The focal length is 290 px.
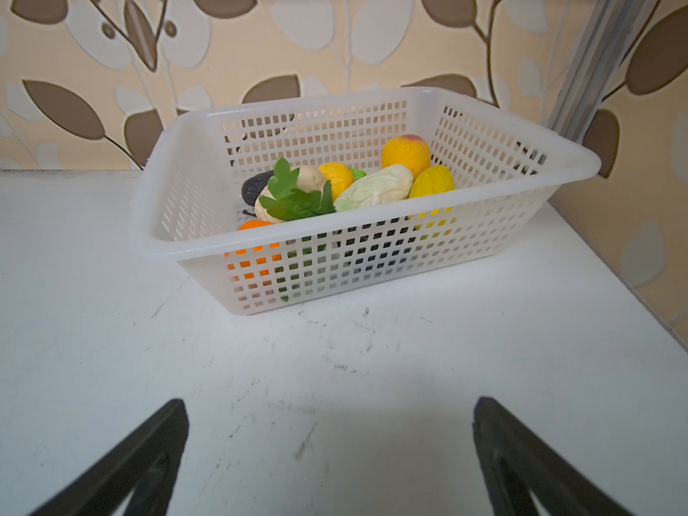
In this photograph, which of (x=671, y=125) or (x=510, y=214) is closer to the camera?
(x=510, y=214)

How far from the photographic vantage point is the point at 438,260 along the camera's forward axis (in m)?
0.275

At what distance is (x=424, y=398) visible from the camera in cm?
20.4

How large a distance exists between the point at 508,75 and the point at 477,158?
16.4cm

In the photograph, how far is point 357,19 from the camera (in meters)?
0.370

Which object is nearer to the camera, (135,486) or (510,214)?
(135,486)

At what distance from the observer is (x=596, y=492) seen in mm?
66

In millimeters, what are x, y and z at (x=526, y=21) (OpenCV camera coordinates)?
(230, -281, 368)

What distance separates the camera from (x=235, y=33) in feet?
1.244

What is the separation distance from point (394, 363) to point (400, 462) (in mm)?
60

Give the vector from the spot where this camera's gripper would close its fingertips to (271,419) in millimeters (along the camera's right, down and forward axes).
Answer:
(-44, 52, 97)

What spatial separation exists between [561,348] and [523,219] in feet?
0.335

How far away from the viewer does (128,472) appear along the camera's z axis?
0.226 ft

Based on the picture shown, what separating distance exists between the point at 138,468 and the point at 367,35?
0.458m

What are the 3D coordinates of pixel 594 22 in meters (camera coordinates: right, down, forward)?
(0.305, -0.271, 0.359)

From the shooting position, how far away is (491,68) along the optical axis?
40.1cm

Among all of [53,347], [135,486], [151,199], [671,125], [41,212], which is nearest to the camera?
[135,486]

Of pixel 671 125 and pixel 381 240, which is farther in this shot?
pixel 671 125

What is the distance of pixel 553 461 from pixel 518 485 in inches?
0.60

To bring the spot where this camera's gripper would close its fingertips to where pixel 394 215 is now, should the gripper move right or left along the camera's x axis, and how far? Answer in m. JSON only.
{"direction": "right", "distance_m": 0.038}

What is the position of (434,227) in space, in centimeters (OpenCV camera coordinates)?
(7.1, -2.3, 22.9)

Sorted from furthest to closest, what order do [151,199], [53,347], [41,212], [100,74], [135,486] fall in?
[100,74], [41,212], [53,347], [151,199], [135,486]

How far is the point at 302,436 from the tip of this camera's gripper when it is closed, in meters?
0.109

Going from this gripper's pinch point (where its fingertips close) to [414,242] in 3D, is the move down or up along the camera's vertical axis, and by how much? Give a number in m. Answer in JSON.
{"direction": "up", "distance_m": 0.060}

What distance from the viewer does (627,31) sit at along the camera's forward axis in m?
0.345

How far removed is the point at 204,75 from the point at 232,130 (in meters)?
0.136

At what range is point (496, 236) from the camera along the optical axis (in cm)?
27.2
